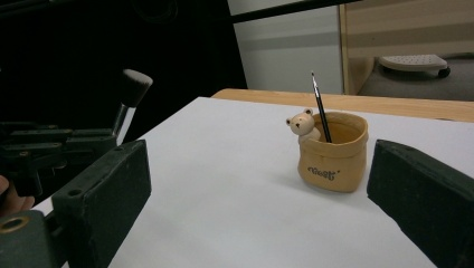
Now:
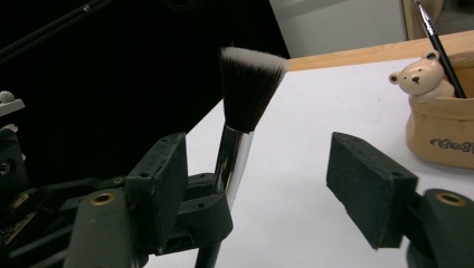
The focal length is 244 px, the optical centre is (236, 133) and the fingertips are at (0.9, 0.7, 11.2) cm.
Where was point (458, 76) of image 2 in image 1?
[329, 127]
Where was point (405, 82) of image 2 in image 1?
[292, 125]
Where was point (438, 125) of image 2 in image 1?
[311, 158]
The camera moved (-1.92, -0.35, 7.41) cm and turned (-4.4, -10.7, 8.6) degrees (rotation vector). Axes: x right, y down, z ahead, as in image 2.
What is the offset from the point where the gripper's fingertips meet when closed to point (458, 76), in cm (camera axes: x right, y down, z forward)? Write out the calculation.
Match in image 1: (329, 127)
Lens distortion: small
Corrected for the turn = (329, 127) rotated by (4.4, 10.7, -8.6) degrees = (383, 88)
Shift in x = 383 - 458 = -75 px
Pixels from centre = 383 - 236 = 147 px
Depth = (focal length × move right - pixels from centre × move ahead) / shift = (244 × (-1.92) - 147 × 7.41) / (-75) = (-468.48 - 1089.27) / (-75) = -1557.75 / (-75) = 20.8 cm
Right of the camera ≈ 19.2 cm
Down from the camera ≈ -4.9 cm
Offset = (right, down, depth) - fingertips = (19.2, -4.9, 20.8) - (0.9, 0.7, 11.2) = (18.3, -5.6, 9.6) cm
Would closing now pinch that exact spot? no
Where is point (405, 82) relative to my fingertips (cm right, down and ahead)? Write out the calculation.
Match in image 1: (292, 125)
Lens distortion: small
Corrected for the turn = (292, 125) rotated by (4.4, 10.7, -8.6) degrees = (340, 93)
Shift in x = 340 - 405 = -65 px
Pixels from centre = 340 - 236 = 104 px
Depth = (focal length × move right - pixels from centre × move ahead) / shift = (244 × (-1.92) - 104 × 7.41) / (-65) = (-468.48 - 770.64) / (-65) = -1239.12 / (-65) = 19.1 cm
Right of the camera ≈ 13.4 cm
Down from the camera ≈ -4.1 cm
Offset = (right, down, depth) - fingertips = (13.4, -4.1, 19.1) - (0.9, 0.7, 11.2) = (12.5, -4.8, 7.9) cm
Would closing now pinch that exact spot? no
